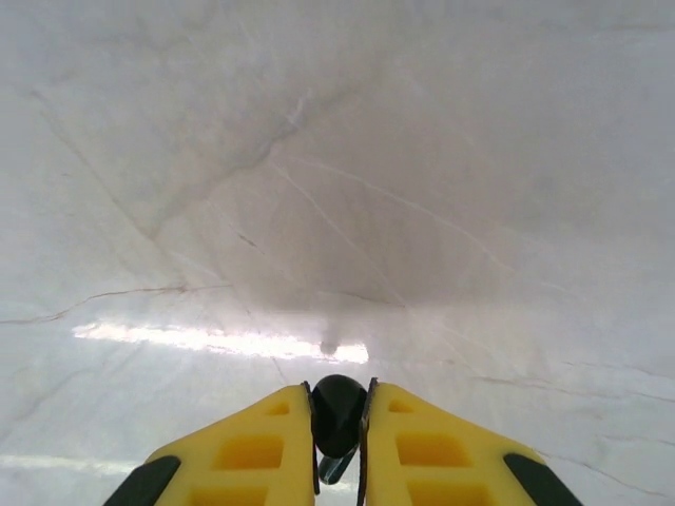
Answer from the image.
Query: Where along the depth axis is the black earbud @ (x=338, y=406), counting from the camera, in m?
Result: 0.08 metres
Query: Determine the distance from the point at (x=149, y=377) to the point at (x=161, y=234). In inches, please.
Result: 2 inches
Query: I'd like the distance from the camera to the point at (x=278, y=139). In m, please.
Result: 0.10 metres
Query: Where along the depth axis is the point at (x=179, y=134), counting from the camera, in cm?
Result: 10 centimetres
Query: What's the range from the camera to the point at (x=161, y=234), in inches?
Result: 4 inches
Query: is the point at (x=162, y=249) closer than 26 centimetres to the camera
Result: yes
